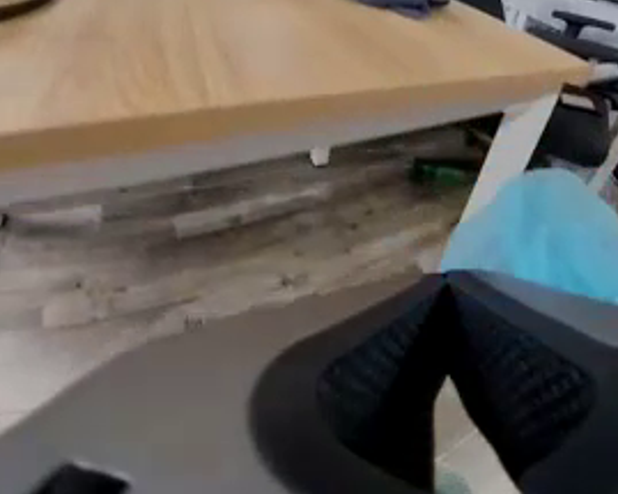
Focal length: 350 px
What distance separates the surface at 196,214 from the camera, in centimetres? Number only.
111.3
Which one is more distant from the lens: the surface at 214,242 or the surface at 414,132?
surface at 414,132
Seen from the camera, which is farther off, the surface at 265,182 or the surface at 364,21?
surface at 265,182
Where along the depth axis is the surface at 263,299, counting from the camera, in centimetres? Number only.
95.5
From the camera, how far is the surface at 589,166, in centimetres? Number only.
70.8
